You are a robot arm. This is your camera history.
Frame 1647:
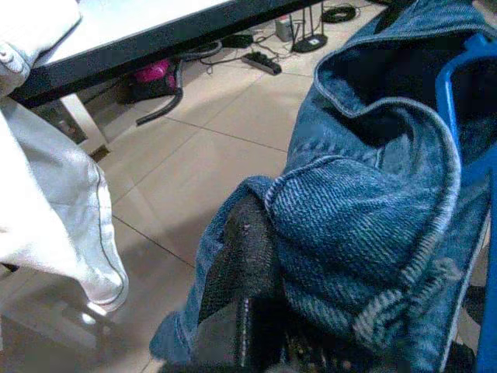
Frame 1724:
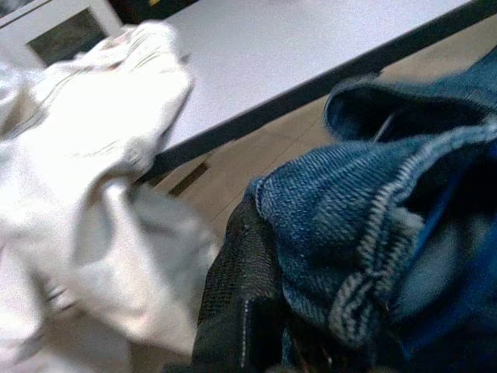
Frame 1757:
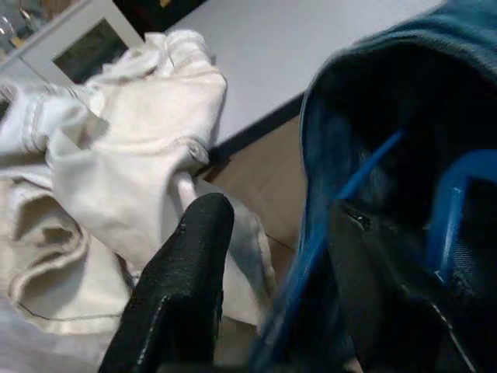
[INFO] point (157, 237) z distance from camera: 8.7 inches
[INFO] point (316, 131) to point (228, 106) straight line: 7.1 inches
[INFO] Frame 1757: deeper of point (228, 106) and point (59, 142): Point (228, 106)
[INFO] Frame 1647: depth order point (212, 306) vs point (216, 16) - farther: Point (216, 16)
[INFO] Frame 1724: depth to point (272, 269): 2.4 inches
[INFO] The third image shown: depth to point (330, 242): 3.6 inches
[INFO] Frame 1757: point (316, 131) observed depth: 5.7 inches
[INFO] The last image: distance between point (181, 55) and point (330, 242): 14.2 inches
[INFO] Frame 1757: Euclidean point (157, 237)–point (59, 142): 4.5 inches
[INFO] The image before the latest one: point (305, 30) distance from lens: 11.4 inches
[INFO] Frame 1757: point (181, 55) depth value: 15.2 inches
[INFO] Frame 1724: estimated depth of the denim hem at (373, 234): 2.1 inches
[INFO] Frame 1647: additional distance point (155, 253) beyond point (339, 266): 37.4 inches
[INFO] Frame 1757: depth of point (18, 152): 10.5 inches
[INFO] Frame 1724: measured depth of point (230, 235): 2.8 inches
